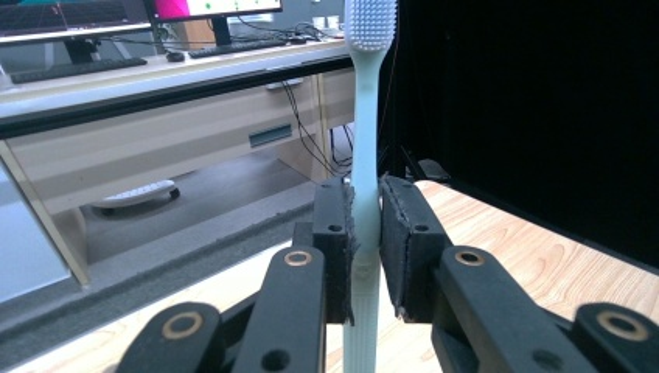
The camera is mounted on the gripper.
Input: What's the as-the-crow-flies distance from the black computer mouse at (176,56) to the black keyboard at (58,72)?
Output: 475 mm
